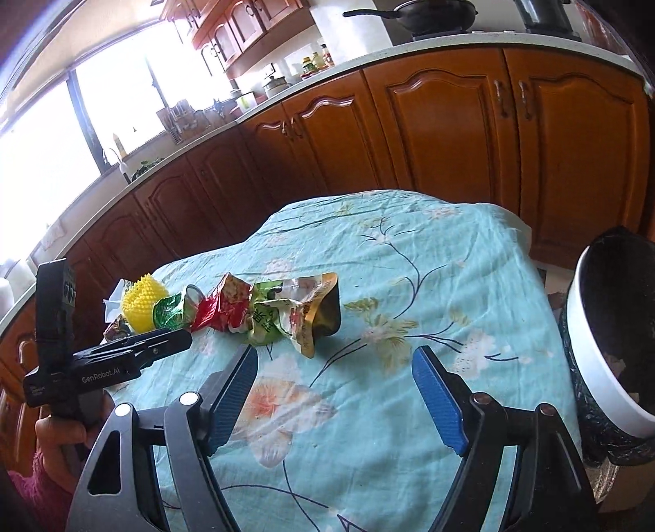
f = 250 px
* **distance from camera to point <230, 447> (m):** 0.168
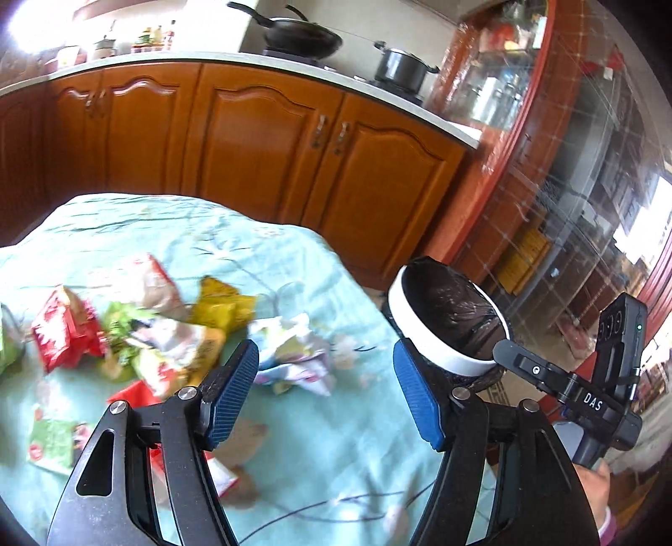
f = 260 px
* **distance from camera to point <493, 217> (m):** 0.658
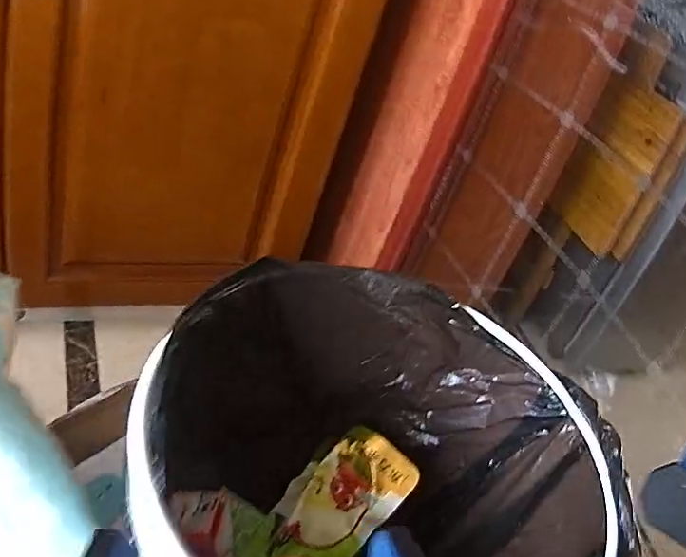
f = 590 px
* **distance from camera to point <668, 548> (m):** 0.936
